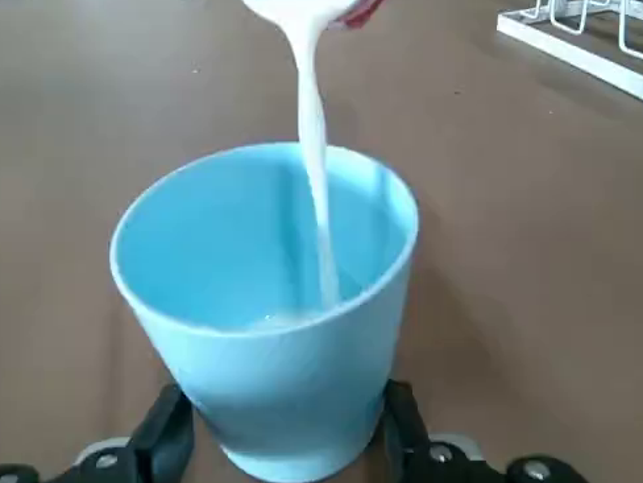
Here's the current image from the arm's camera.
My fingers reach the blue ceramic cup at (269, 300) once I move 0.9 centimeters to the left, 2.4 centimeters up and 2.7 centimeters forward.
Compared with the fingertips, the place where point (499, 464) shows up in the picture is lower.
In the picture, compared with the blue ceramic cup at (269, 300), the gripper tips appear lower.
